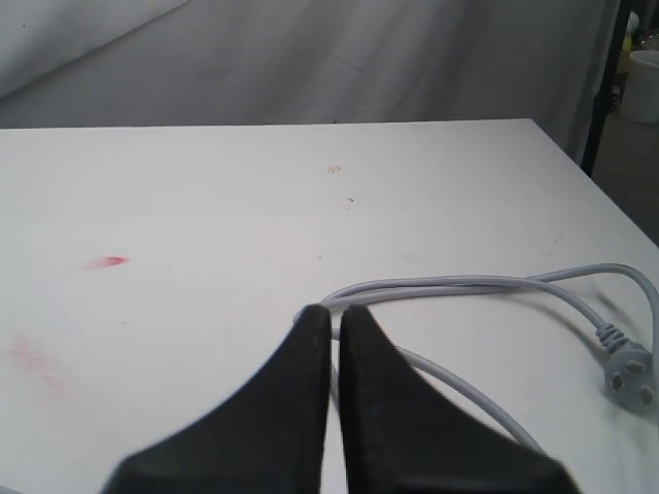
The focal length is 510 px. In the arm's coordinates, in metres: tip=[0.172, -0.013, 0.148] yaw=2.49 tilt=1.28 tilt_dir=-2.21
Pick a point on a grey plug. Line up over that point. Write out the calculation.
Grey plug: at (630, 376)
Spot straight below the gripper: below the image
Error right in the image: about 0.180 m
Error up in the image: about 0.116 m
Image right, in the arm's axes = (cos(yaw), sin(yaw)) = (cos(2.49), sin(2.49)) = (-0.795, 0.606)
Image up, in the arm's axes = (-sin(yaw), cos(yaw)) = (-0.606, -0.795)
Move = error right * image right + error up * image up = 0.180 * (-0.795, 0.606) + 0.116 * (-0.606, -0.795) = (-0.213, 0.017) m
Target = tip + move = (0.172, -0.013) + (-0.213, 0.017) = (-0.041, 0.004) m
Distance to move = sqrt((-0.213)^2 + 0.017^2) = 0.214 m
Lined up already (within 0.02 m)? 0.214 >= 0.02, so no
